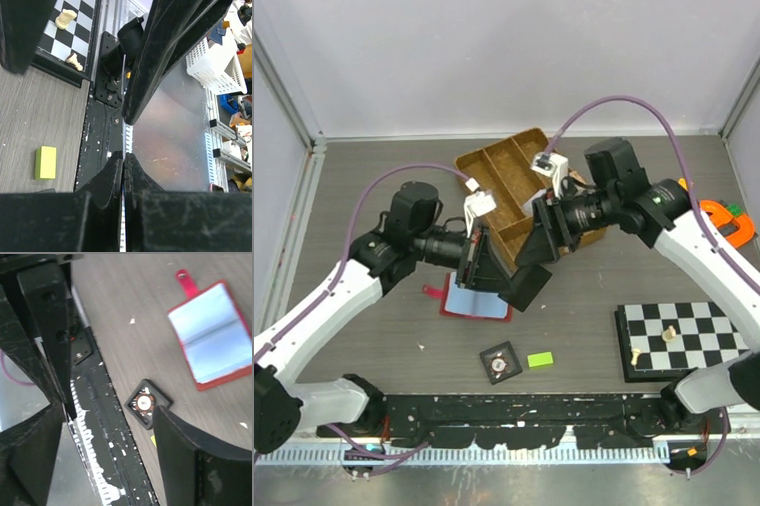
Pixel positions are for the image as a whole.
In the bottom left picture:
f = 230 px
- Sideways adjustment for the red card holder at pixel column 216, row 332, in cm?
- 17.0 cm right or so.
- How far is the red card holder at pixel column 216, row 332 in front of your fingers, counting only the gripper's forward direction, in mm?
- It's 208 mm.
